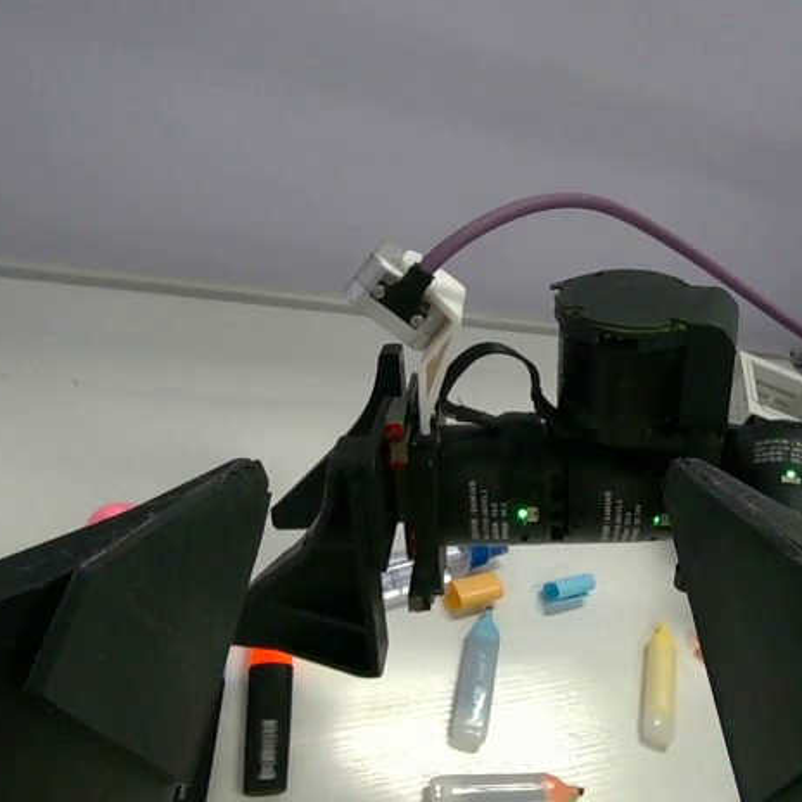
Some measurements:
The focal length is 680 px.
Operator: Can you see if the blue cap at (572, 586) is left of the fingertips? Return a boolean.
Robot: False
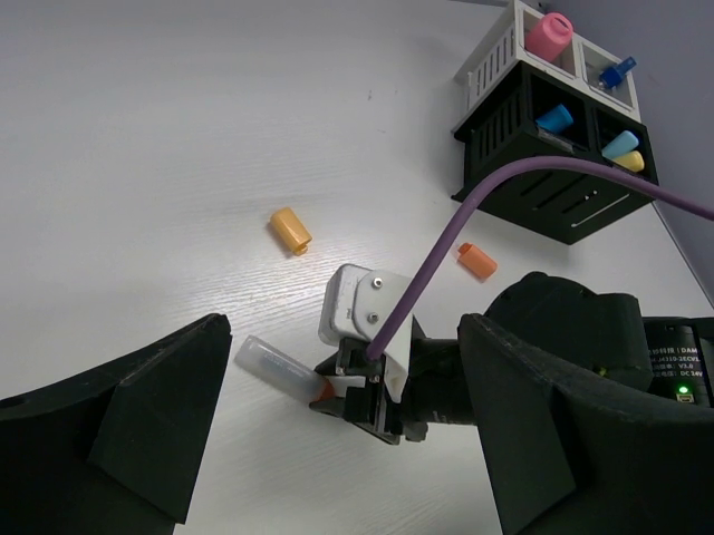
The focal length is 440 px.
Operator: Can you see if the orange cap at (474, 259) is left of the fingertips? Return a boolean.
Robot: False
